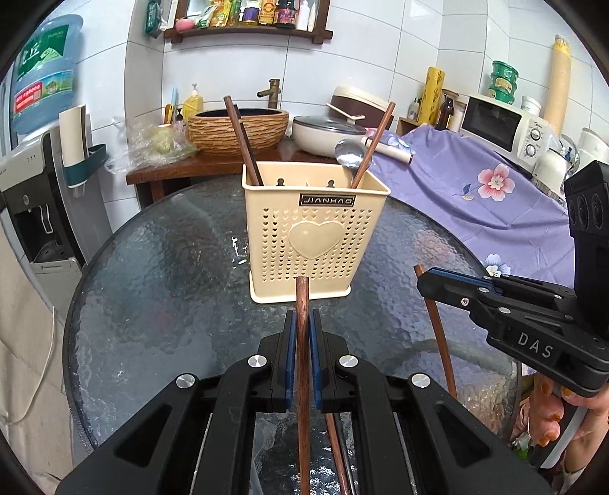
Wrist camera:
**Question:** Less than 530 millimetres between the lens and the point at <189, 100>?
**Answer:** no

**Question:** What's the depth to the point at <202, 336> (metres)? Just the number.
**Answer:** 0.237

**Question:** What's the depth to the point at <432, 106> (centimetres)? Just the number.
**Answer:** 90.8

